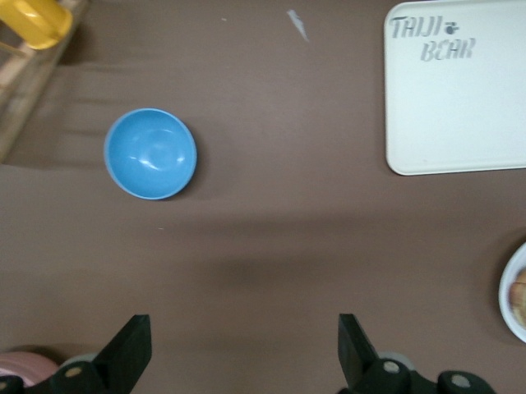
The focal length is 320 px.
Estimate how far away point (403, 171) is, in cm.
52.1
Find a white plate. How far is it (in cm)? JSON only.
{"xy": [455, 90], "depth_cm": 50.6}
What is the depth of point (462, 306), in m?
0.556
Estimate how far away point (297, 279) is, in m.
0.548
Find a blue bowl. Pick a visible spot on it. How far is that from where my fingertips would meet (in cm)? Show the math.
Where the fingertips would meet: pixel (245, 320), depth ≈ 16.4 cm
Blue bowl: pixel (150, 152), depth ≈ 50.8 cm
Forward = object depth - fingertip depth = 50.8 - 16.4 = 34.4 cm
Right of the fingertips ≈ -17.3 cm
Down from the fingertips ≈ -14.0 cm
Distance = √(forward² + right² + down²) = √(34.4² + (-17.3)² + (-14.0)²) = 41.0 cm
